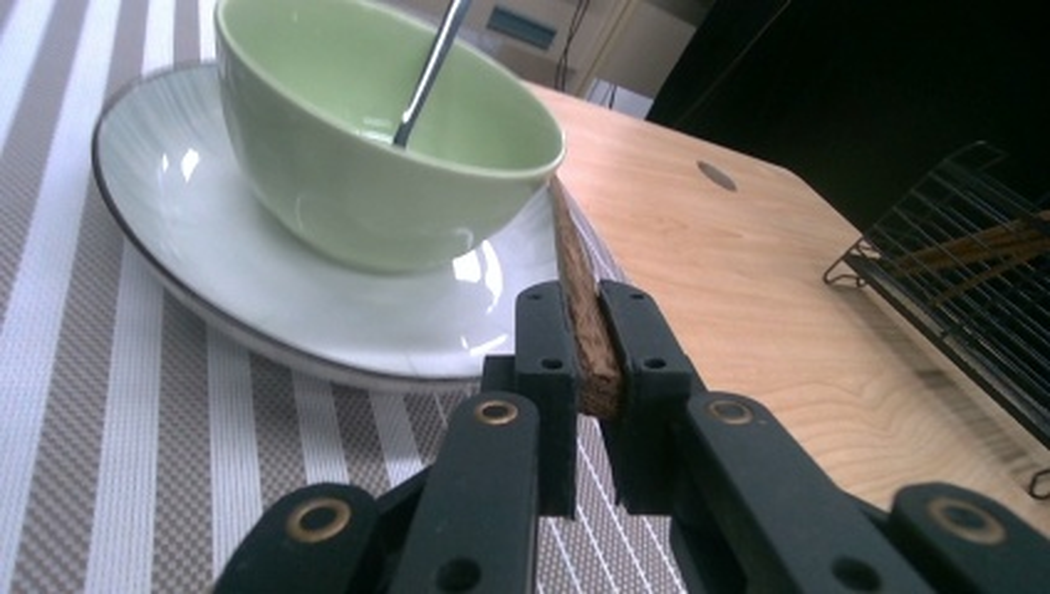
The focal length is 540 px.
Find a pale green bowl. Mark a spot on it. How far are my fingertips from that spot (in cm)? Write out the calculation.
Where the fingertips would meet: pixel (571, 332), depth ≈ 11.4 cm
Pale green bowl: pixel (394, 209), depth ≈ 15.9 cm
Forward = object depth - fingertip depth = 15.9 - 11.4 = 4.5 cm
Right of the fingertips ≈ -4.8 cm
Down from the fingertips ≈ -3.3 cm
Straight-line distance = √(forward² + right² + down²) = √(4.5² + (-4.8)² + (-3.3)²) = 7.4 cm
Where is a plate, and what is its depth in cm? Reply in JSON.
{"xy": [352, 325], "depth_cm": 18.1}
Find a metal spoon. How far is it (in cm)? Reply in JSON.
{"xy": [432, 68], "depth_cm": 22.1}
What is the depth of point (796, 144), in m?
1.512
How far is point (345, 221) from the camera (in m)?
0.166
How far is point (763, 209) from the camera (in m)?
0.537
